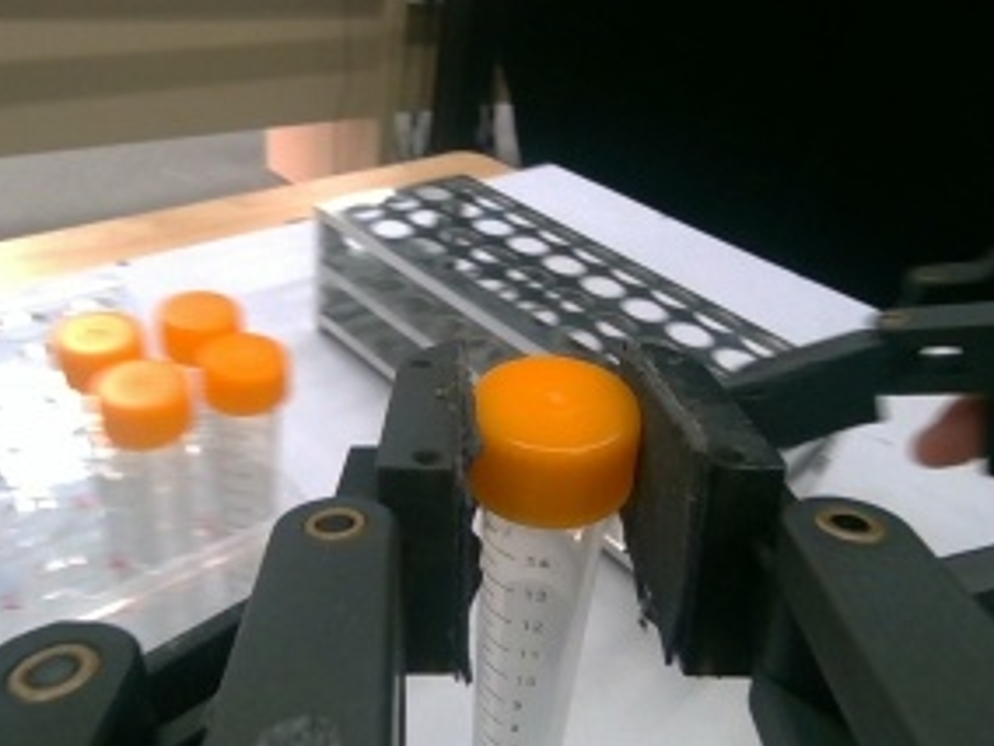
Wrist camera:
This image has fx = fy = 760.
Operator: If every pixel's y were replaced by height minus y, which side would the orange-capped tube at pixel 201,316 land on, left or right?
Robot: left
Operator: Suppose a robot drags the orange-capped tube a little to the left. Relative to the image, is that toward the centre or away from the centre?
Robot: away from the centre
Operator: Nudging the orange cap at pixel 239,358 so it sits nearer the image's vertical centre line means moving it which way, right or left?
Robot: right
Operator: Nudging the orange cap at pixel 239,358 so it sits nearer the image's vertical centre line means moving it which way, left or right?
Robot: right
